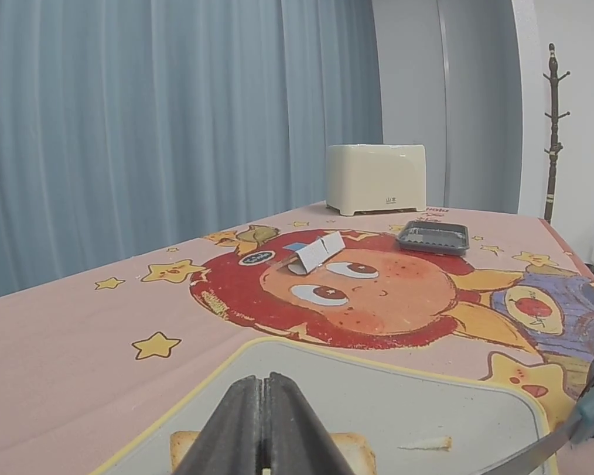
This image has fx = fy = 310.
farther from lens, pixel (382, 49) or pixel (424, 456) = pixel (382, 49)
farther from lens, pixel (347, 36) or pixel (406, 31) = pixel (406, 31)
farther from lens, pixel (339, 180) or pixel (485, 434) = pixel (339, 180)
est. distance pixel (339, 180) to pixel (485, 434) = 606 millimeters
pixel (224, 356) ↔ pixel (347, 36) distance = 2505 millimeters
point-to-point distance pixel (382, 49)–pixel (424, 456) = 3235 millimeters
